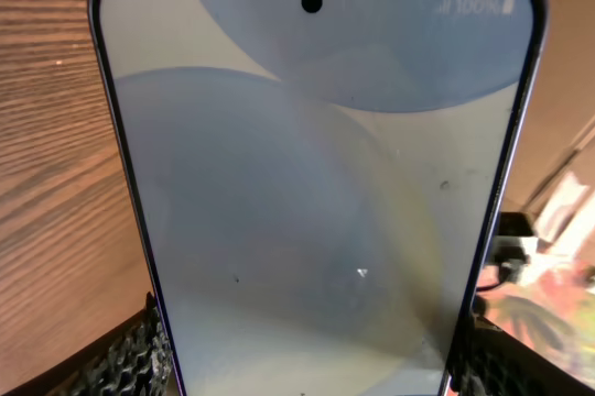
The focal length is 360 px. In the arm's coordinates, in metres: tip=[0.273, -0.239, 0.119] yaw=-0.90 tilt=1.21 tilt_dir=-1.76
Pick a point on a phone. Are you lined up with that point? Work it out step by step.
Phone: pixel (317, 116)
Where the gripper would land, going straight down: (313, 325)
Gap right in the image ≈ 0.034 m
Gap up in the image ≈ 0.042 m
Image right, in the arm's axes = (cos(yaw), sin(yaw)) = (cos(-0.90), sin(-0.90)) = (0.622, -0.783)
Image up, in the arm's axes = (-sin(yaw), cos(yaw)) = (0.783, 0.622)
Move = gap right × image right + gap up × image up = 0.034 × (0.622, -0.783) + 0.042 × (0.783, 0.622) = (0.054, 0.000) m
Target = tip + move = (0.273, -0.239) + (0.054, 0.000) = (0.327, -0.239) m
Length of the move = √(0.054² + 0.000²) = 0.054 m
Lined up (within 0.02 m)? 0.054 ≥ 0.02, so no
